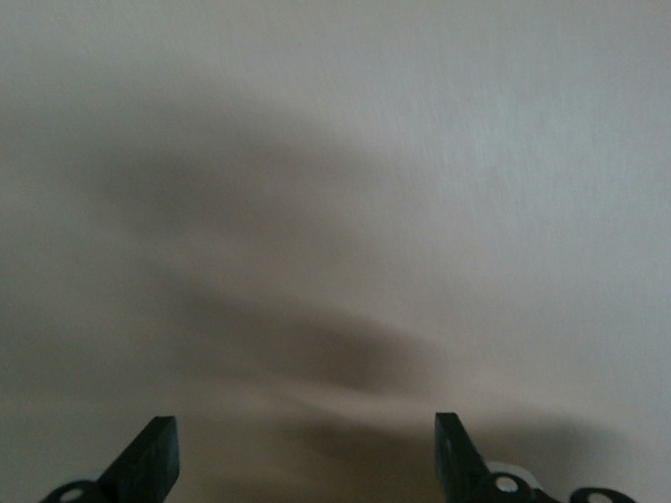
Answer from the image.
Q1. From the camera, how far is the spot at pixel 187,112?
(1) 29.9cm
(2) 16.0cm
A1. (2)

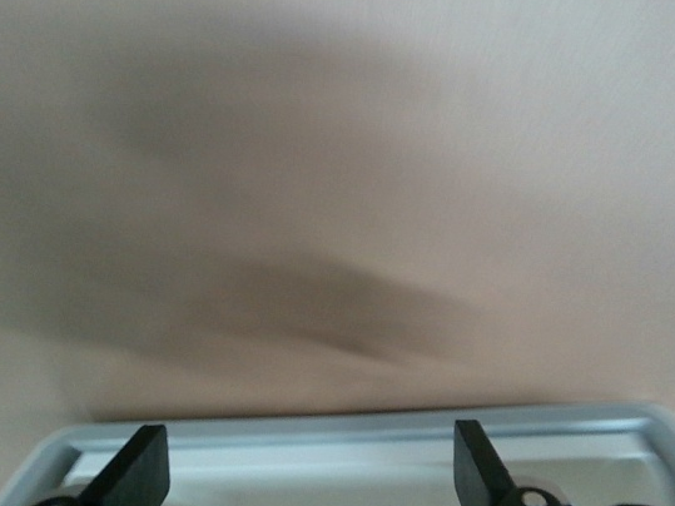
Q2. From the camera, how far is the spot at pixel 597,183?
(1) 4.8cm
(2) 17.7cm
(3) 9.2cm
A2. (2)

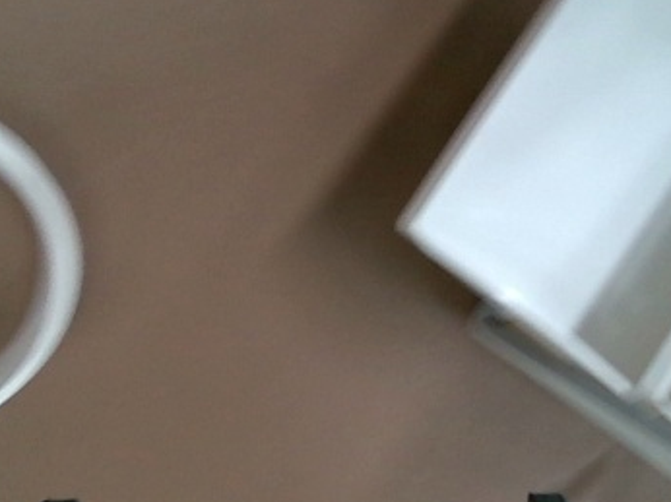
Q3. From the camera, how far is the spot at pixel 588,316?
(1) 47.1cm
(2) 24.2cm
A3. (1)

